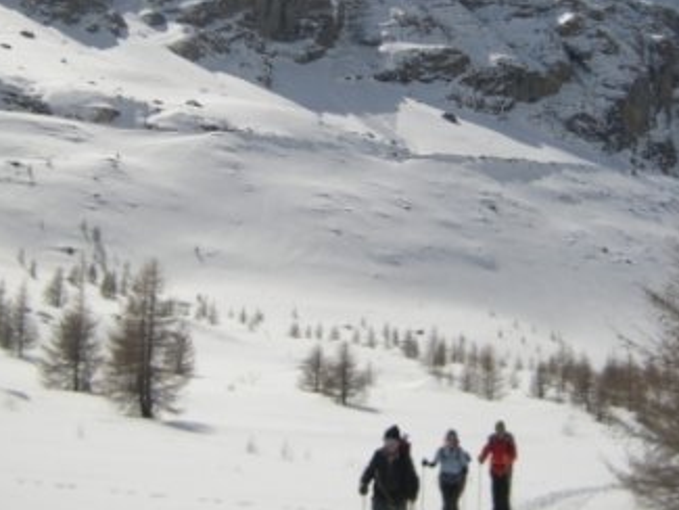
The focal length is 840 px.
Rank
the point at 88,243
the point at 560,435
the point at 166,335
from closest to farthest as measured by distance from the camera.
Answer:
the point at 166,335 < the point at 560,435 < the point at 88,243

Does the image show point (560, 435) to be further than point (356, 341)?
No

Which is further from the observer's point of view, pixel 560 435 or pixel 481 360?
pixel 481 360

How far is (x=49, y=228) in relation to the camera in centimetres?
7273

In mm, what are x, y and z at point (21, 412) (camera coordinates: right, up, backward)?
(-8305, -4095, -22255)

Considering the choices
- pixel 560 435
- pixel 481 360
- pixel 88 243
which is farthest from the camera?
pixel 88 243

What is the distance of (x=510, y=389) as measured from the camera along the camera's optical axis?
2085 inches

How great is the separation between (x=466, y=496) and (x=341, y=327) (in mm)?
45580

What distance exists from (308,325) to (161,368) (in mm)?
35738

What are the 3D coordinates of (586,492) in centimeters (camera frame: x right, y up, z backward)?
(620, -593, -2195)

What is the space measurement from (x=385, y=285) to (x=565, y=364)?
23.7 m

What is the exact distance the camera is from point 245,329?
57.6m

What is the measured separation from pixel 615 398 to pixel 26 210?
53813 mm

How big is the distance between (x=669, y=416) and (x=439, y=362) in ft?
129

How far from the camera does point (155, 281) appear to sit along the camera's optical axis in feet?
101

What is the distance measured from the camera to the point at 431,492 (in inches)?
831

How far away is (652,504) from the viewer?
1653cm

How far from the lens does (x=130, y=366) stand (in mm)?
28541

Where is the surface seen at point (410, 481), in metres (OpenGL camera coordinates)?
(0.87, -2.77, -10.67)

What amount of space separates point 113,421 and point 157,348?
5.30 meters

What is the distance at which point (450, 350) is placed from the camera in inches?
2475

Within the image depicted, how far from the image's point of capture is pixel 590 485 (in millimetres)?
23300

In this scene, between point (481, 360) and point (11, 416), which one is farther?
point (481, 360)
